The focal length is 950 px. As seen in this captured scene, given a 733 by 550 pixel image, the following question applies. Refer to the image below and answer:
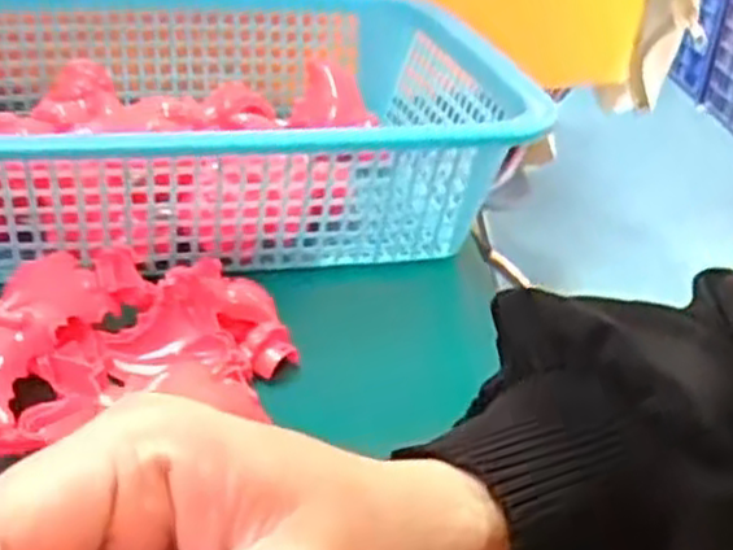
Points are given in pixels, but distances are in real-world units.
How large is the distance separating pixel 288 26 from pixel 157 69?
9.2 centimetres

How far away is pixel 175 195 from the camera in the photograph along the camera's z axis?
446mm

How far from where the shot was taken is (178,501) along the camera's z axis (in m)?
0.187

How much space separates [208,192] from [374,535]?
0.277 meters

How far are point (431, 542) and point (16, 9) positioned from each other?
1.689ft

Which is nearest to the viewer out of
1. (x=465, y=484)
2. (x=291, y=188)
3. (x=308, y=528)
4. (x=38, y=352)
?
(x=308, y=528)

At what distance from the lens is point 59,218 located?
44.1 cm

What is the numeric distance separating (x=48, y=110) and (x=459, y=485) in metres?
0.335

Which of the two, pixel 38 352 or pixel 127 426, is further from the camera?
pixel 38 352

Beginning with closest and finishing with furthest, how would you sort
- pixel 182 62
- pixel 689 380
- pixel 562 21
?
pixel 689 380, pixel 182 62, pixel 562 21

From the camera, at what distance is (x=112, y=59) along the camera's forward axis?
625mm

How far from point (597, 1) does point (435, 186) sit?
0.342 m

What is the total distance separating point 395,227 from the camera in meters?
0.493

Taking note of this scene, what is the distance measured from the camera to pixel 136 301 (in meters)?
0.420

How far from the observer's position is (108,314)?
418 mm

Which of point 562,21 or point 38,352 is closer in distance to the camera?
point 38,352

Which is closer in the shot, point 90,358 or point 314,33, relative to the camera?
point 90,358

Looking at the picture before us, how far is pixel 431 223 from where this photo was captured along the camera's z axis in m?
0.499

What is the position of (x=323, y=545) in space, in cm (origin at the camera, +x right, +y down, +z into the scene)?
(-0.8, 5.4, 18.7)

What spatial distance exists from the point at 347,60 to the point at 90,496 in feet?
1.650

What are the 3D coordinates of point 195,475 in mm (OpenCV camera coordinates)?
(-34, 40, 188)

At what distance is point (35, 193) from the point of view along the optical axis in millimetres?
429

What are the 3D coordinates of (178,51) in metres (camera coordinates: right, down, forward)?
(-0.124, -0.147, 0.632)
